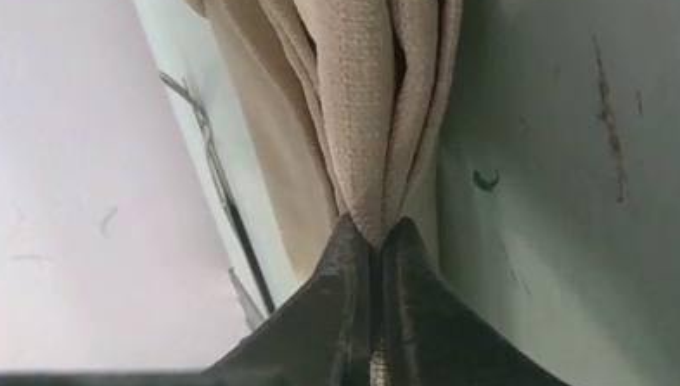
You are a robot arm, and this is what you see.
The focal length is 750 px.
Between point 535,23 and point 2,315, what's closest to the camera? point 535,23
I'd like the distance from the camera to point 419,328. Give it in cm. 9.0 cm
Compare the depth of point 184,101 and point 300,350. Which is farther? point 184,101
how far is it point 300,350 to point 19,246
Give it in cm. 90.1 cm
What distance separates point 44,94 from the camera in cm? 87.6 cm
